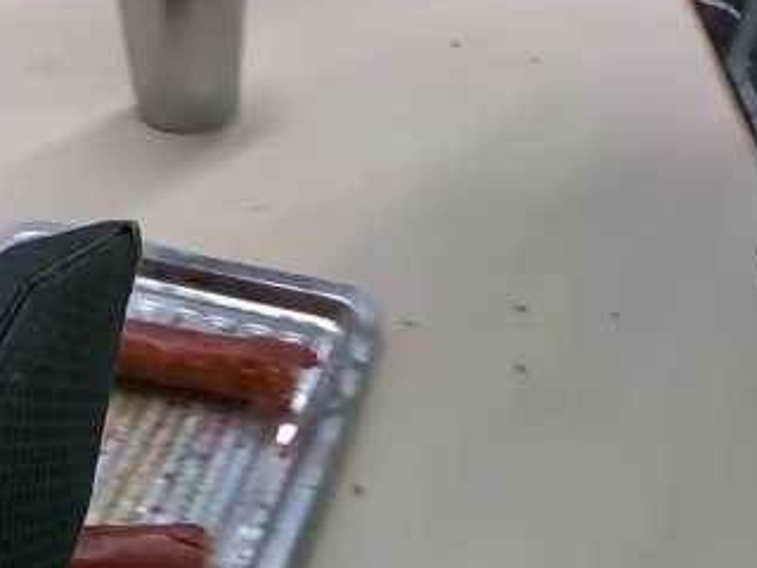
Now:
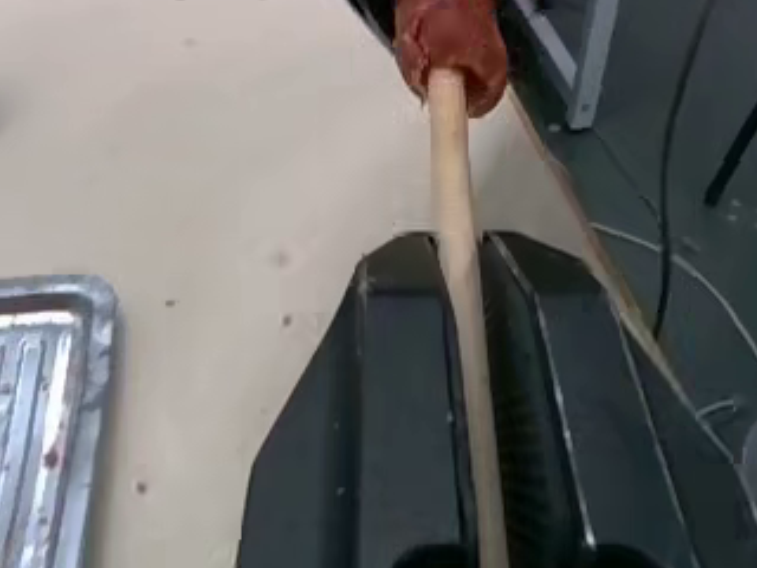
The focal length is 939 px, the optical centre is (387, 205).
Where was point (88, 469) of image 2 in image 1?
[317, 472]
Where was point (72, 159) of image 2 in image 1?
[337, 173]
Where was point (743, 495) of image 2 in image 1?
on the gripper
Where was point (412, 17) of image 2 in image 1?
moved
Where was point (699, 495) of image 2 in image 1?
on the gripper
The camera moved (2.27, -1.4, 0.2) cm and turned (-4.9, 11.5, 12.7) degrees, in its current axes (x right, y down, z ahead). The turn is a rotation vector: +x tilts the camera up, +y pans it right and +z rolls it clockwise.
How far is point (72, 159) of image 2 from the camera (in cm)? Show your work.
Same point in image 1: (337, 173)
Lens distortion: small
Without the rotation = (337, 173) rotated by (4.9, -11.5, -12.7) degrees = (129, 124)
Shift in x = 129 − 72 = 57 px
Pixels from centre = 129 − 387 = -258 px
Depth = (focal length × move right − pixels from centre × move ahead) ÷ shift = (939 × 2.27 − (-258) × 0.2) ÷ 57 = (2131.53 − (-51.6)) ÷ 57 = 2183.13 ÷ 57 = 38.3 cm
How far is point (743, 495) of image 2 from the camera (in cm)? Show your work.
Same point in image 1: it moves with the camera, so can't triangulate
Depth ≈ 6.4 cm
